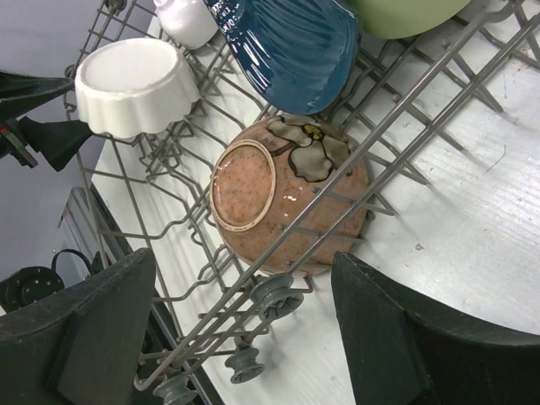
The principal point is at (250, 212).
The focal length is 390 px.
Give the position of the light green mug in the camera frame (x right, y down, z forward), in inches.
(3.7, -4.8, 9.6)
